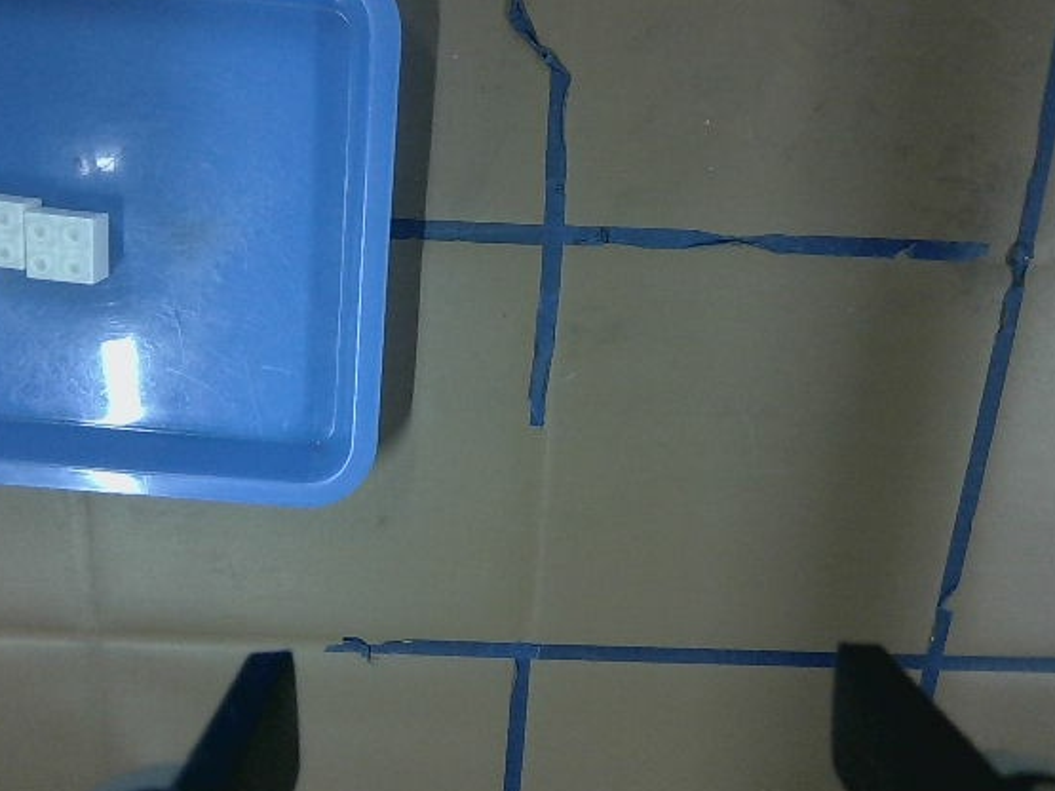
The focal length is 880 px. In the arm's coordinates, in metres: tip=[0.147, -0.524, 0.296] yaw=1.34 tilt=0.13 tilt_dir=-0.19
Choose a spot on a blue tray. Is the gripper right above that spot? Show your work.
Blue tray: at (189, 82)
Where the gripper would land: (516, 334)
Error right in the picture ≈ -0.154 m
Error up in the picture ≈ 0.125 m
Picture right, in the arm's axes = (cos(yaw), sin(yaw)) = (cos(1.34), sin(1.34)) = (0.229, 0.973)
Picture up, in the arm's axes = (-sin(yaw), cos(yaw)) = (-0.973, 0.229)
Move = error right × picture right + error up × picture up = -0.154 × (0.229, 0.973) + 0.125 × (-0.973, 0.229) = (-0.157, -0.121) m
Target = tip + move = (0.147, -0.524) + (-0.157, -0.121) = (-0.010, -0.645) m
Distance to move = √((-0.157)² + (-0.121)²) = 0.198 m
Lined up (within 0.02 m)? 0.198 ≥ 0.02, so no
